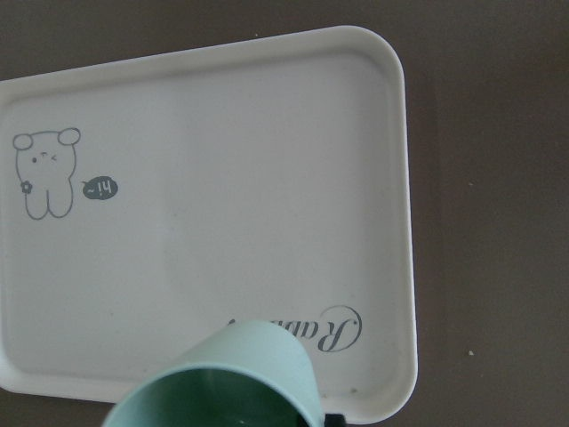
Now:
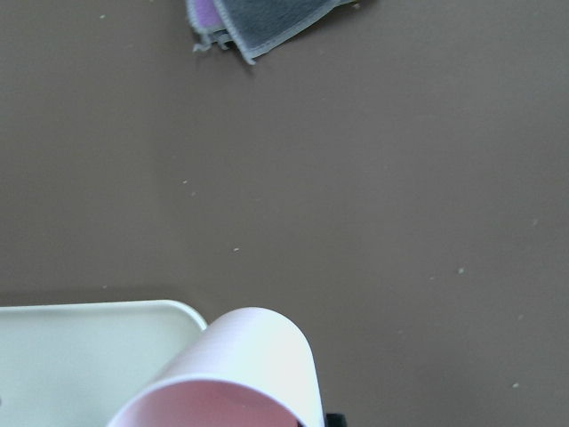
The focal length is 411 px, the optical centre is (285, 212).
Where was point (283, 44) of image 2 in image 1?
out of view
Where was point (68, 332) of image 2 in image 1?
[210, 95]
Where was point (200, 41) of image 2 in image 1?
out of view
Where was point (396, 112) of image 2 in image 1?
out of view
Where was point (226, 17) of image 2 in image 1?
out of view
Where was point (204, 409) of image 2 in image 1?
out of view
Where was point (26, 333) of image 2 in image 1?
[157, 101]
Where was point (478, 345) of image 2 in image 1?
out of view
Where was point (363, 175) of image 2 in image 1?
out of view
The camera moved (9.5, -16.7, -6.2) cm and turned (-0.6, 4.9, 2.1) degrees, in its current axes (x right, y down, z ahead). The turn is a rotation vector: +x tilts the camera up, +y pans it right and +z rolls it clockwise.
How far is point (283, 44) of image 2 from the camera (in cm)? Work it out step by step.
Match in image 1: out of view, so can't triangulate
Depth: about 28.3 cm
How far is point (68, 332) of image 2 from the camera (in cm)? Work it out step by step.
Match in image 1: (210, 95)
Lens distortion: small
Corrected for the turn = (210, 95) rotated by (0.6, -4.9, -2.1) degrees = (168, 91)
Disparity in y = 91 - 332 = -241 px
Pixels from centre = 91 - 212 = -121 px
Depth = (focal length * move down - pixels from centre * move ahead) / disparity = (411 * (-16.7) - (-121) * (-6.2)) / (-241) = (-6863.7 - 750.2) / (-241) = -7613.9 / (-241) = 31.6 cm
